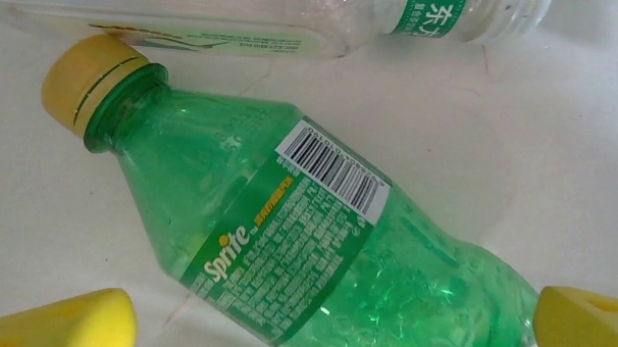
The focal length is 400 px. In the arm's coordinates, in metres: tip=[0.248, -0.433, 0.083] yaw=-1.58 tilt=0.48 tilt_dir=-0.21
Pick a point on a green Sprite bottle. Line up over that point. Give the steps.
Green Sprite bottle: at (337, 262)
Spot straight below the gripper: (332, 306)
Offset right in the picture ≈ 0.001 m
Offset up in the picture ≈ 0.011 m
Picture right, in the arm's axes = (cos(yaw), sin(yaw)) = (cos(-1.58), sin(-1.58)) = (-0.009, -1.000)
Picture up, in the arm's axes = (-sin(yaw), cos(yaw)) = (1.000, -0.009)
Move = offset right × picture right + offset up × picture up = 0.001 × (-0.009, -1.000) + 0.011 × (1.000, -0.009) = (0.011, -0.001) m
Goal = tip + move = (0.248, -0.433) + (0.011, -0.001) = (0.259, -0.434) m
Distance to move = √(0.011² + (-0.001)²) = 0.011 m
Lined up before the move (within 0.02 m)? 0.011 < 0.02, so yes
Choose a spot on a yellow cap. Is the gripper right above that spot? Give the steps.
Yellow cap: at (86, 79)
Spot straight below the gripper: (332, 306)
Offset right in the picture ≈ -0.064 m
Offset up in the picture ≈ 0.058 m
Picture right, in the arm's axes = (cos(yaw), sin(yaw)) = (cos(-1.58), sin(-1.58)) = (-0.009, -1.000)
Picture up, in the arm's axes = (-sin(yaw), cos(yaw)) = (1.000, -0.009)
Move = offset right × picture right + offset up × picture up = -0.064 × (-0.009, -1.000) + 0.058 × (1.000, -0.009) = (0.059, 0.063) m
Goal = tip + move = (0.248, -0.433) + (0.059, 0.063) = (0.307, -0.370) m
Distance to move = √(0.059² + 0.063²) = 0.086 m
Lined up (within 0.02 m)? 0.086 ≥ 0.02, so no
